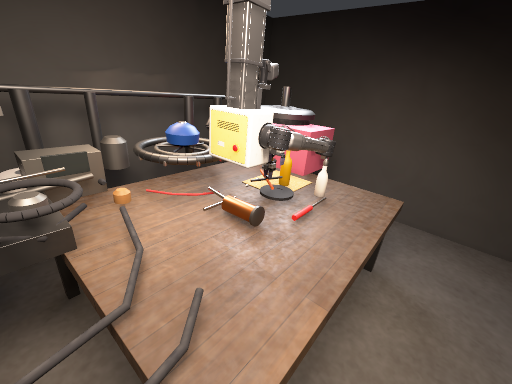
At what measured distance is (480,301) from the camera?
1962mm

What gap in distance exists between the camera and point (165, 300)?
34.51 inches

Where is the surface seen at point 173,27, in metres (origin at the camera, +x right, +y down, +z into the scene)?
(-0.858, -1.712, 2.493)

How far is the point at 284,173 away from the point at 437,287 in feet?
5.443

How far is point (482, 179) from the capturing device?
249.4 cm

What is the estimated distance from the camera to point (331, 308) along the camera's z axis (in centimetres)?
91.5

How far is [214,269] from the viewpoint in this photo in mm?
1045

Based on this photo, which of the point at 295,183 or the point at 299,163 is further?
the point at 299,163

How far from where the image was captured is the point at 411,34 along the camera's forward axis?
256.5cm

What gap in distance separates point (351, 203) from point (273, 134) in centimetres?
100.6

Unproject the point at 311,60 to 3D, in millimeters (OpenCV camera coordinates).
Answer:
(768, -1819, 3314)

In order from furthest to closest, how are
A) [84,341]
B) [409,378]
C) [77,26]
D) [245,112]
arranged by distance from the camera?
1. [77,26]
2. [409,378]
3. [245,112]
4. [84,341]

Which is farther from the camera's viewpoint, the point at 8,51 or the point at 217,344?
the point at 8,51

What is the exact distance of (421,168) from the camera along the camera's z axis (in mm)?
2812

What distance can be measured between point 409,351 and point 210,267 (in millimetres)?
1429

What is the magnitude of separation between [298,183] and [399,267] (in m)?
1.281

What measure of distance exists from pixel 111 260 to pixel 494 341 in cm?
244.0

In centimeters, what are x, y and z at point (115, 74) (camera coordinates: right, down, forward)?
(-130.9, -109.5, 223.2)

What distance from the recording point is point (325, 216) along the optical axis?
5.213 feet

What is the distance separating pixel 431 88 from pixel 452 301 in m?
2.115

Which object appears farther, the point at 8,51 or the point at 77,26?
the point at 77,26

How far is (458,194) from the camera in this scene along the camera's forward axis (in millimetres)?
2653

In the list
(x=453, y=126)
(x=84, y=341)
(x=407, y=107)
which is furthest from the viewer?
(x=407, y=107)
